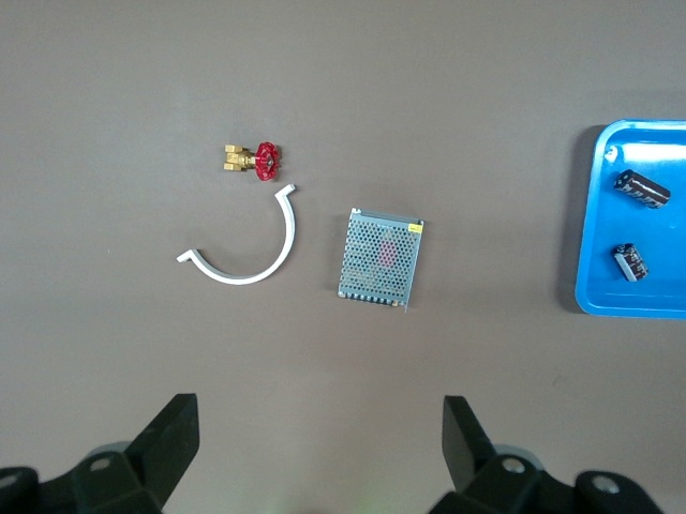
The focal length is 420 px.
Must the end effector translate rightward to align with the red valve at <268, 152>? no
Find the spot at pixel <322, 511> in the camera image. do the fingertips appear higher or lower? higher
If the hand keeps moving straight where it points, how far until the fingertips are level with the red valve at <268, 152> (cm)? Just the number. 40.4
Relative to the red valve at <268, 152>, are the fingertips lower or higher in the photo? lower
